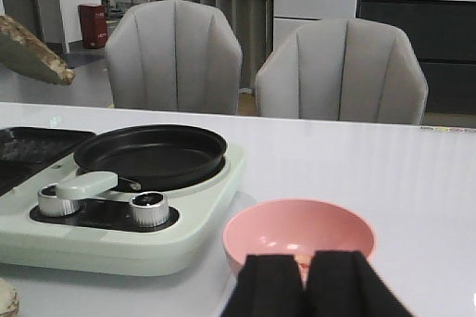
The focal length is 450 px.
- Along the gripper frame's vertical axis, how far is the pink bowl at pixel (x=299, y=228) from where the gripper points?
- 0.143 m down
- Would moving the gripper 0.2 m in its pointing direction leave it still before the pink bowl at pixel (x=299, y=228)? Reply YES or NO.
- YES
